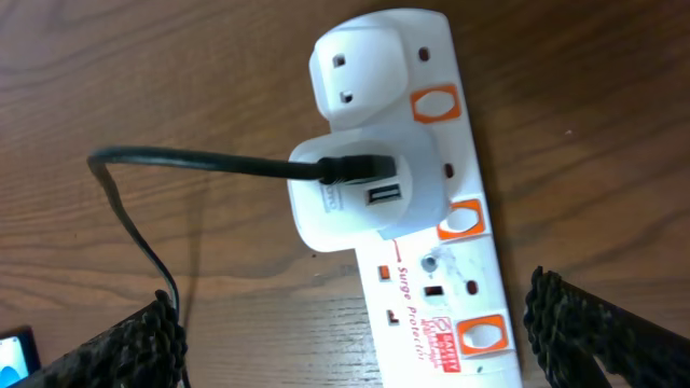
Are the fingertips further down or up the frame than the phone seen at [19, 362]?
up
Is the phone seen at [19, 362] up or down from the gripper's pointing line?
down
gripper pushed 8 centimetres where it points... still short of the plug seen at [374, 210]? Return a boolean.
false
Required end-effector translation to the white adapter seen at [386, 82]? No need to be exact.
right: 2 centimetres, up: 5 centimetres, forward: 10 centimetres
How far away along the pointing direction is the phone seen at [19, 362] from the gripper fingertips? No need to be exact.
~16 centimetres
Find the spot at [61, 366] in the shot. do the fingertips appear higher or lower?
higher
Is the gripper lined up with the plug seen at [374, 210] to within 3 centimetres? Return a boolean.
true
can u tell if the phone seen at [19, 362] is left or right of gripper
left
